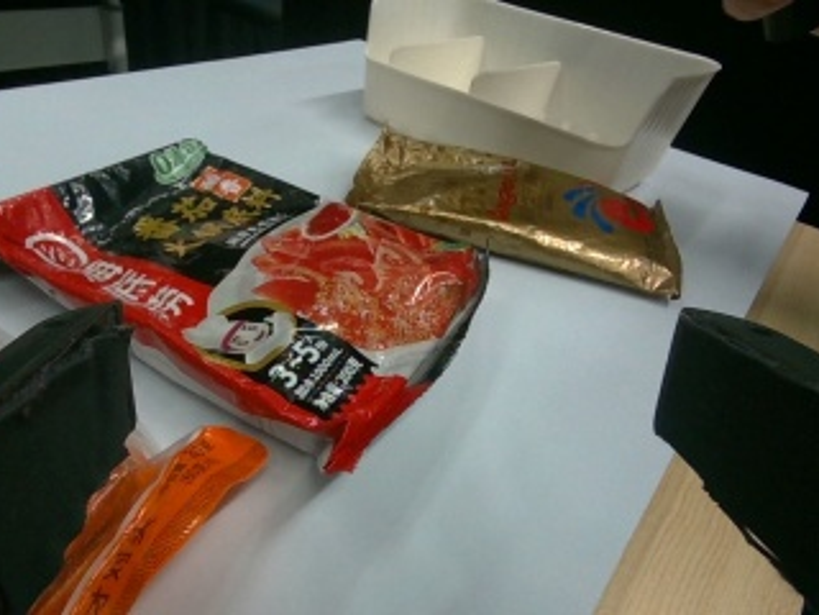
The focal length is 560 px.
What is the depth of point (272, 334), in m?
0.20
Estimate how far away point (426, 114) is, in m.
0.42
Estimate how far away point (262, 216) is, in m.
0.28
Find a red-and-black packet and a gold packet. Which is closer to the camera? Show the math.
Red-and-black packet: pixel (236, 280), depth ~ 22.8 cm
Gold packet: pixel (515, 213), depth ~ 32.1 cm
Compare the depths: 22.8 < 32.1
Answer: red-and-black packet
